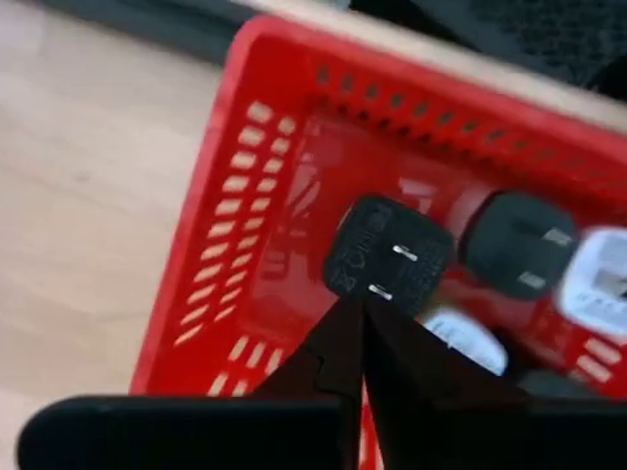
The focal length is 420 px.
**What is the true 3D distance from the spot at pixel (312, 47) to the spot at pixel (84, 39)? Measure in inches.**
4.2

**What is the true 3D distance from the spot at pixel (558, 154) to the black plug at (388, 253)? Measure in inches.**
2.1

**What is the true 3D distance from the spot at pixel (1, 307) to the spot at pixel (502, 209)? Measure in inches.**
7.9

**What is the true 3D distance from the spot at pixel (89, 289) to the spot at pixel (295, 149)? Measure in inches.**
4.1

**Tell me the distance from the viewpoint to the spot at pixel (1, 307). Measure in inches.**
7.1

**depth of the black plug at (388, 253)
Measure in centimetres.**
13.3

